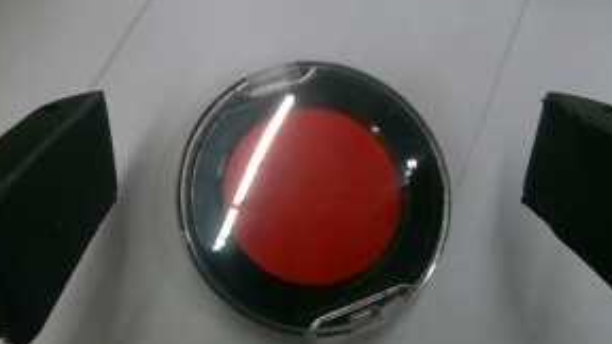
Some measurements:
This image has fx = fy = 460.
Question: Before I do anything, I need to know how wide the compact is. Answer in centimeters.
Answer: around 6.2 centimeters

